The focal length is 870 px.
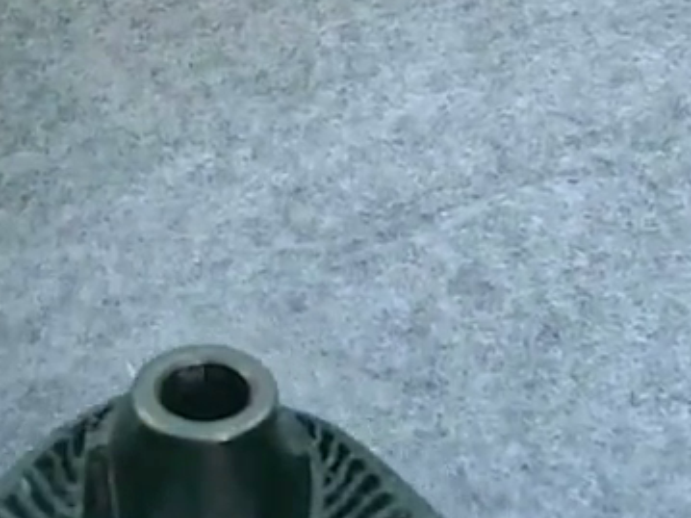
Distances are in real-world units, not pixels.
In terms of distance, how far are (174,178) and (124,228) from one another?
0.020 metres

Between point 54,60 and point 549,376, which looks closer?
point 549,376

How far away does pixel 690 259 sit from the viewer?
21.1 centimetres

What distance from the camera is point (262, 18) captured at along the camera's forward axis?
26.6cm

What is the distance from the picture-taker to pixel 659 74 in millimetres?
237

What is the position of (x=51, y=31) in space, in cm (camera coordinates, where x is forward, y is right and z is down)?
(27.7, -9.5, -7.3)

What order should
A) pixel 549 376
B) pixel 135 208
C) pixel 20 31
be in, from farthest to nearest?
pixel 20 31 → pixel 135 208 → pixel 549 376

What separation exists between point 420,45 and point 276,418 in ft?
0.541

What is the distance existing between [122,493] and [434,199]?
13.5cm

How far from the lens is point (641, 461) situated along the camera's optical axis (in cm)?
19.1

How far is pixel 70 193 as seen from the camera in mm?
243

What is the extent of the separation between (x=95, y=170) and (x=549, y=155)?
125mm

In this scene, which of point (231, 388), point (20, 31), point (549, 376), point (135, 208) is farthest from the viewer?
point (20, 31)

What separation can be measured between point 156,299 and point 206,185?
0.036 m

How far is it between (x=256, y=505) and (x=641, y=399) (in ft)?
0.369

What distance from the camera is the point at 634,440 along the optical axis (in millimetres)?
193

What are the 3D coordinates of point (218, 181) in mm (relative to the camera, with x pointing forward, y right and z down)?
(239, -35, -21)

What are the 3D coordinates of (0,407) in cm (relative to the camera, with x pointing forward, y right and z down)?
(21.4, -8.6, 3.7)

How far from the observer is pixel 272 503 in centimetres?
11.6

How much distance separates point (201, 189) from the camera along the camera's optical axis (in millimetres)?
238

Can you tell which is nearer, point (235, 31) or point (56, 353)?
point (56, 353)

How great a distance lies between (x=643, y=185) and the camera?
8.75 inches
